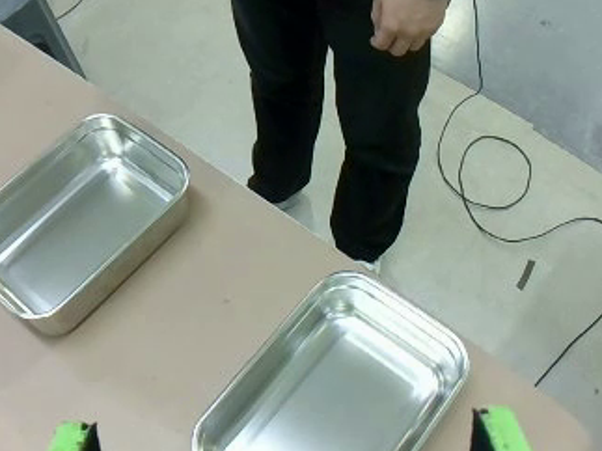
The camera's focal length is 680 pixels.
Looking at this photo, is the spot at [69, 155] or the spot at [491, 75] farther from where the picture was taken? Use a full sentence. As for the spot at [69, 155] and the spot at [491, 75], the farther away is the spot at [491, 75].
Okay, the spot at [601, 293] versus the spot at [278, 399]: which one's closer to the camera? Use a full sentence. Checking the spot at [601, 293] against the spot at [278, 399], the one with less depth is the spot at [278, 399].
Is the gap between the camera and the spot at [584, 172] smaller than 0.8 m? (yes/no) No
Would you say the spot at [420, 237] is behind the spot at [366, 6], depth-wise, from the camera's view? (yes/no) Yes
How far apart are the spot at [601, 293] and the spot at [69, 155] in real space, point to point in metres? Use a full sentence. The actual distance between the spot at [601, 293] and the spot at [69, 155] is close to 1.37 m.
